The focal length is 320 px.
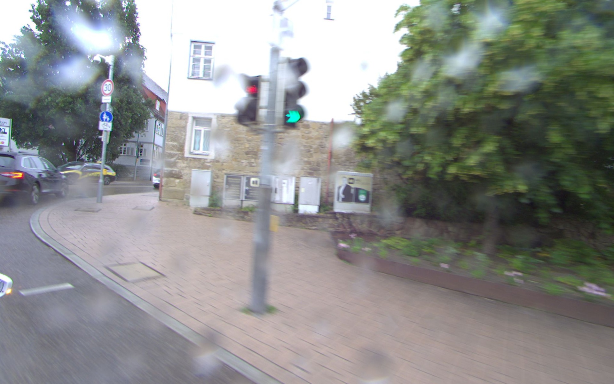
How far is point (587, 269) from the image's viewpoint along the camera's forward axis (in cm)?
610

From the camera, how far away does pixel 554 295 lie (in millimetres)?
4715

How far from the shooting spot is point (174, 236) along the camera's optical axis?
7468mm

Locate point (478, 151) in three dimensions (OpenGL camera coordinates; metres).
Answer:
(2.97, 0.82, -5.50)

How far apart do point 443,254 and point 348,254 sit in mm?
2091

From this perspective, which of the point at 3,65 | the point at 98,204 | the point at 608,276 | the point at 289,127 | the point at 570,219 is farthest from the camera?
the point at 3,65

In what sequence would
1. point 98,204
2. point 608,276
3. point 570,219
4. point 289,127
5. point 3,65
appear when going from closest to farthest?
point 289,127 → point 608,276 → point 98,204 → point 570,219 → point 3,65

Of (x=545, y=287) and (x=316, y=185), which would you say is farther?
(x=316, y=185)

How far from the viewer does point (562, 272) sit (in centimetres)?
600

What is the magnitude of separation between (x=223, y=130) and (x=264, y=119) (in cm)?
1011

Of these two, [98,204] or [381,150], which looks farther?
[98,204]

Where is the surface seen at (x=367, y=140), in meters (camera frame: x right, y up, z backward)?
(1.17, 1.13, -6.19)

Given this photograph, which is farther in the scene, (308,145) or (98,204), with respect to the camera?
(308,145)

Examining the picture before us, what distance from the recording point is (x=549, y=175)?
6.02 m

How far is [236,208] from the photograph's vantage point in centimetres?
1259

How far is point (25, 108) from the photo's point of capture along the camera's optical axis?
25.4 meters

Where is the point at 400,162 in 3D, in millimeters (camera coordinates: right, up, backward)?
(1948, 781, -6643)

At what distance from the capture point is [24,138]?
27.3m

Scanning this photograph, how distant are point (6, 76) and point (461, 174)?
34.7 metres

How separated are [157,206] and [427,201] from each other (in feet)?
32.3

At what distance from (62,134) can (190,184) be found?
21811 mm

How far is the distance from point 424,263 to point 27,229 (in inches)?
319

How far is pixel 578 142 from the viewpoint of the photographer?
5.62 m
